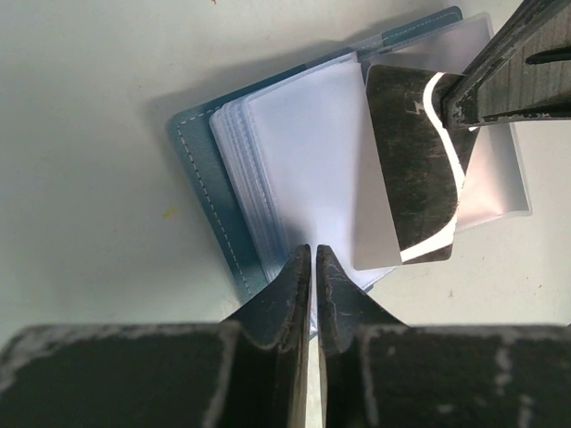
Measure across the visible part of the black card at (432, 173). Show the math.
Physical size ≈ 8.6 cm
Opposite edges: (414, 69), (448, 257)
Size in pixels = √((448 − 414)² + (257 − 69)²) = 191 px
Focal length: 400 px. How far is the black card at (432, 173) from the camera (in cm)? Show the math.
Distance = focal length × physical size / size in pixels = 400 × 8.6 / 191 = 18.0 cm
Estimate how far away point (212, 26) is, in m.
0.131
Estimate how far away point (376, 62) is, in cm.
16.4
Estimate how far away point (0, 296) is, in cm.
10.5
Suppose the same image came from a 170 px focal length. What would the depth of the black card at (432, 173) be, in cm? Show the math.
Distance = focal length × physical size / size in pixels = 170 × 8.6 / 191 = 7.7 cm
